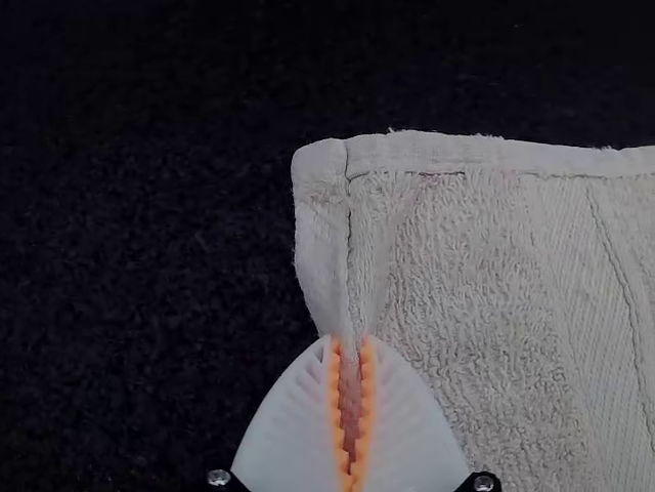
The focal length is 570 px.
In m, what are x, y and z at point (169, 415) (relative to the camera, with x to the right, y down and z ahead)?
(-0.038, 0.032, 0.104)

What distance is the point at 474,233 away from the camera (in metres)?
0.133

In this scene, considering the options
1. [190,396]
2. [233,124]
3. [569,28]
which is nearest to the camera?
[190,396]

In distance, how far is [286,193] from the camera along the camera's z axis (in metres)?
0.127

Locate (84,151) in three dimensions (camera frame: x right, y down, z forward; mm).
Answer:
(-69, -26, 124)

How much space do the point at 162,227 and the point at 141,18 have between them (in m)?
0.073

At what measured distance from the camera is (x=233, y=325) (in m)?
0.114

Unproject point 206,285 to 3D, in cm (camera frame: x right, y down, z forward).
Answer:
(-3.2, 0.6, 11.6)

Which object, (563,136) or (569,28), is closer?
(563,136)

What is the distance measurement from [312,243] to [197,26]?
3.01 inches

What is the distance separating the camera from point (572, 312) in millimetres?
128

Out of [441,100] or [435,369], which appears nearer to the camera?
[435,369]

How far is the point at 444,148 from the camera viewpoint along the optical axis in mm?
140

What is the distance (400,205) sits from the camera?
0.133 m

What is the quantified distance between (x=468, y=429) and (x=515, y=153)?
0.241ft

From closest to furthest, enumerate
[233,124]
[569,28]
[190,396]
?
[190,396]
[233,124]
[569,28]

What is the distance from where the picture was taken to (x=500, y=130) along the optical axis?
0.144m

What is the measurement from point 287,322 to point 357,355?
0.016m

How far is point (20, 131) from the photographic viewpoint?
4.88 inches

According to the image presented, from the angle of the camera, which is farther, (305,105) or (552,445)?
(305,105)

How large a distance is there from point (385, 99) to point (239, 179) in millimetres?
44

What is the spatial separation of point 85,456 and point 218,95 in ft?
0.307

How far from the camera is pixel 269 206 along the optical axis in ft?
0.412
